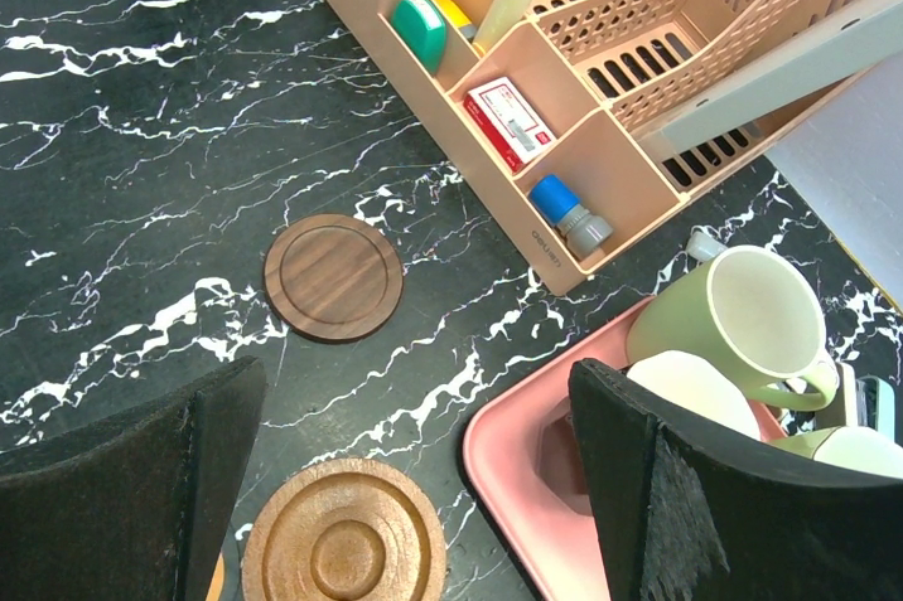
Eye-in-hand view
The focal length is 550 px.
> So the gripper opens to 4 cm. Is the dark brown coaster at pixel (332, 267) narrow enough for it? Write 1 for yes and 0 for no.
0
> Which way, left or right, should the pink tray at pixel (532, 490) be dragged across the image to reach the olive green cup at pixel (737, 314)?
right
> Moving the dark brown coaster at pixel (332, 267) horizontally to reach the pink tray at pixel (532, 490): right or left?
right
> To get to the pink tray at pixel (532, 490), must the orange-brown coaster at pixel (346, 541) move right or left in the picture?
right
> To bring the dark brown coaster at pixel (332, 267) over to the pink tray at pixel (532, 490), does the robot need to move it down or up in the image?
down
> Judging by the image, which way, down or up, should the orange-brown coaster at pixel (346, 541) go to reach the dark brown coaster at pixel (332, 267)?
up
